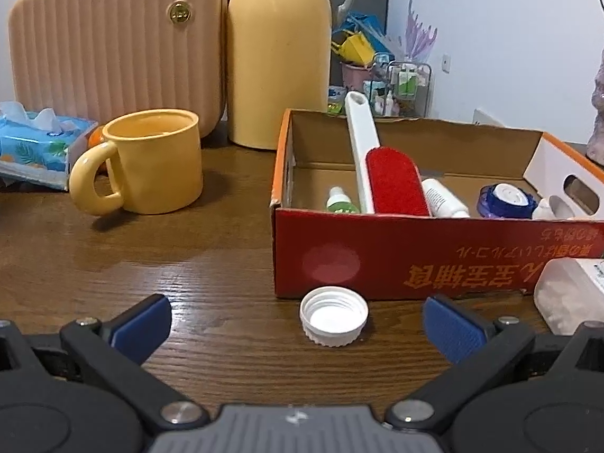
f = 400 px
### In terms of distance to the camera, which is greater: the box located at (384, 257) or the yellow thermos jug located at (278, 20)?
My answer is the yellow thermos jug.

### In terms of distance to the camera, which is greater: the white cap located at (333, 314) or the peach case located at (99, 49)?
My answer is the peach case.

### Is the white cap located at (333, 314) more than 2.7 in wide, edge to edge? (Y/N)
N

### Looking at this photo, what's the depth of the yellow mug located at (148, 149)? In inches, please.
Its depth is about 12.8 in.

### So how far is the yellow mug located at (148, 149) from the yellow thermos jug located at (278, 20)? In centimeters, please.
Around 23.4 cm, point to point.

